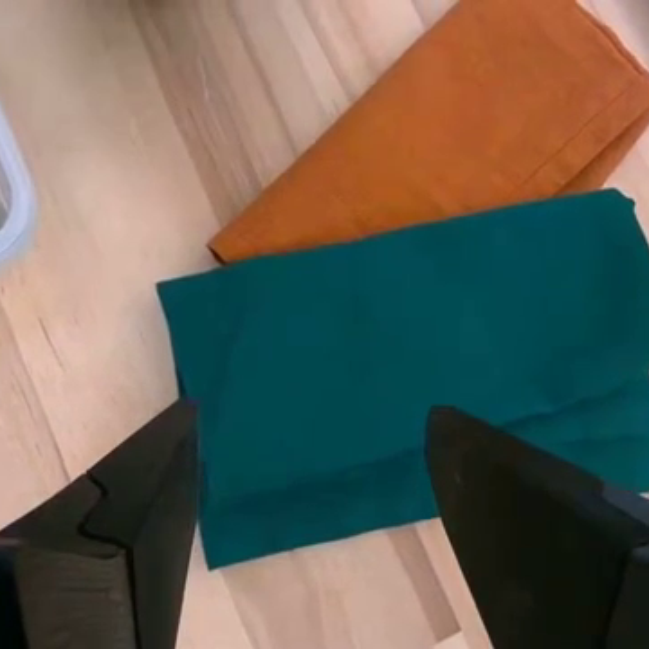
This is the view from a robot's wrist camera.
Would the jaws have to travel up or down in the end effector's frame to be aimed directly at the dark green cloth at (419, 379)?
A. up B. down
B
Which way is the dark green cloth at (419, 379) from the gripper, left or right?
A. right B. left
A
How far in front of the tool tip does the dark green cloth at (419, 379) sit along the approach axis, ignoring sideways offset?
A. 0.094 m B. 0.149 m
B
